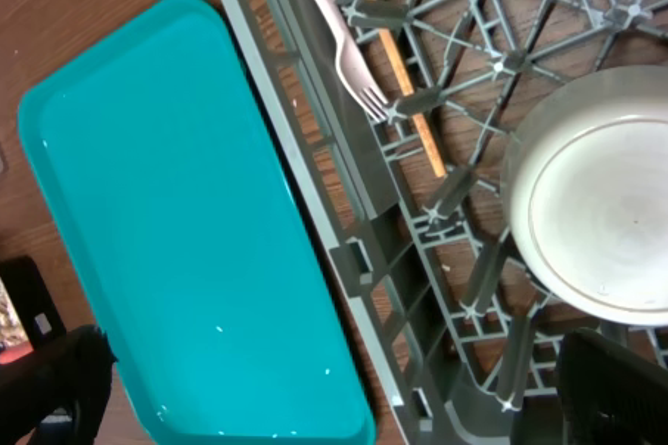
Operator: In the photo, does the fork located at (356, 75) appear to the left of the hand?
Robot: no
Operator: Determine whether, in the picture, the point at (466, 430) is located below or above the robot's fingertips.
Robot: below
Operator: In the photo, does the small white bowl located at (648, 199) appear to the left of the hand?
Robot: no
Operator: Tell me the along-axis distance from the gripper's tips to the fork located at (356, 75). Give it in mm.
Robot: 231 mm
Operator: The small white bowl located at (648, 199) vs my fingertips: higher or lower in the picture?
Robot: higher
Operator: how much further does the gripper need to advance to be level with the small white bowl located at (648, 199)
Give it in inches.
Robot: 3.8 in
